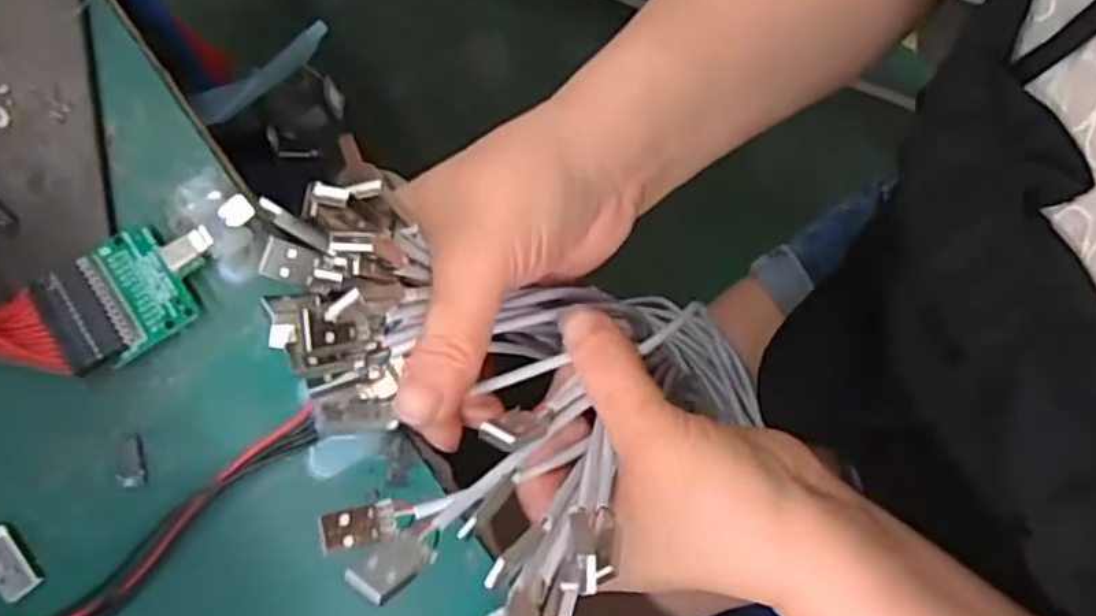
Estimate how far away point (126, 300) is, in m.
0.247
